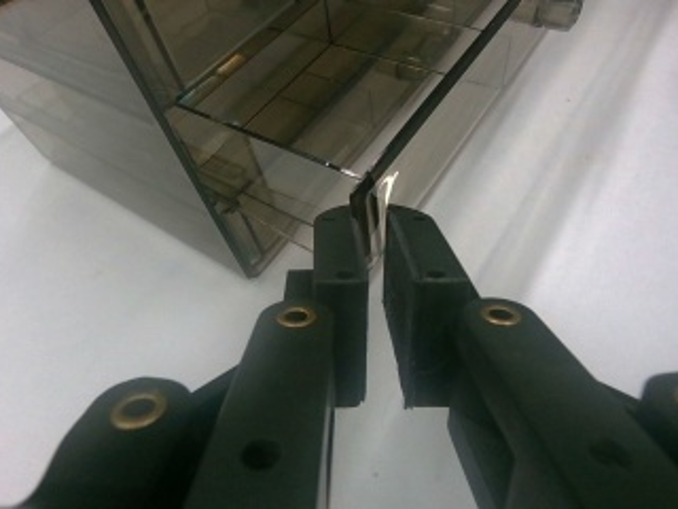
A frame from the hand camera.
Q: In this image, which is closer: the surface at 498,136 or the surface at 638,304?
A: The surface at 638,304.
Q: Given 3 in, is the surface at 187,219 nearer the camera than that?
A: Nope.
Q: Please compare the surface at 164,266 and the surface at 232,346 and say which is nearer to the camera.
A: The surface at 232,346.
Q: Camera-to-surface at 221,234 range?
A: 5.5 in.
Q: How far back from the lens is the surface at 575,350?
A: 5.2 in.
